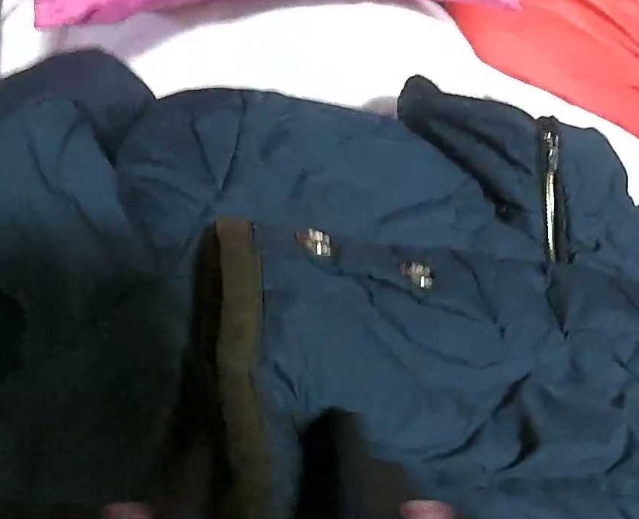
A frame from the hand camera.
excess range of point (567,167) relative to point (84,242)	112mm
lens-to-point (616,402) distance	165mm
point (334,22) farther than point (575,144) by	83mm
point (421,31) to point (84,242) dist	356mm
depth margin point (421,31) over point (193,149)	174mm
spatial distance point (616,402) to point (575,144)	163mm
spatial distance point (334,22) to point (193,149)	208mm
